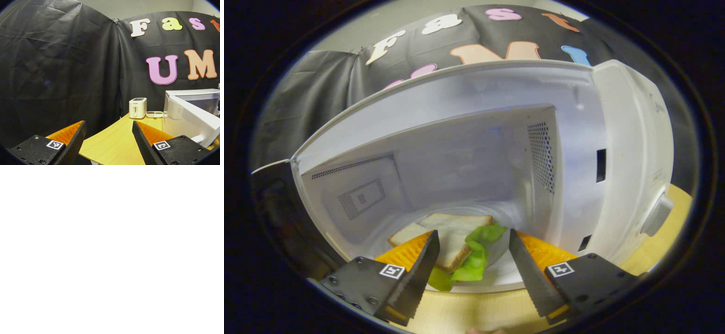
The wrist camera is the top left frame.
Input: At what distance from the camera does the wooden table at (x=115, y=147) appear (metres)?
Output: About 0.290 m from the camera.
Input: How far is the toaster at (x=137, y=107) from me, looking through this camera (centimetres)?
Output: Around 65.6 cm.
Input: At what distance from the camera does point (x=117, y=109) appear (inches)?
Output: Approximately 36.6 in.
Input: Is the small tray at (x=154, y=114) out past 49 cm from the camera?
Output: Yes
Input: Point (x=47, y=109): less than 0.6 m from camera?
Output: Yes
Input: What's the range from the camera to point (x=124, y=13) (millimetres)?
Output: Estimated at 1023 mm.
